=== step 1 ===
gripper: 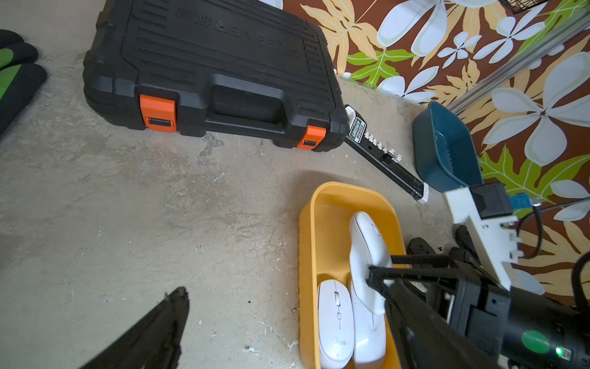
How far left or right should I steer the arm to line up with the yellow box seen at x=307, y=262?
Right by 0.019m
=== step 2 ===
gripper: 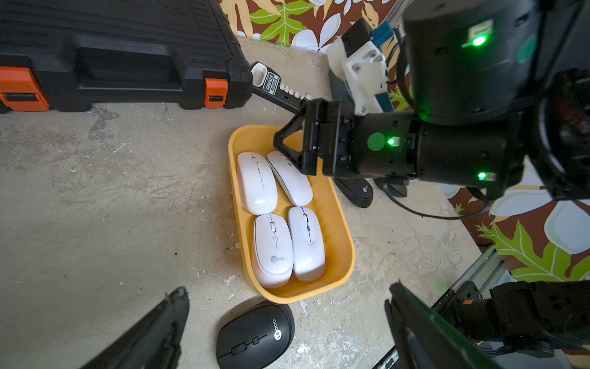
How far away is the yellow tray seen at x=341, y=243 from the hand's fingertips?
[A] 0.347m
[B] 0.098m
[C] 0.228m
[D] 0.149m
[C] 0.228m
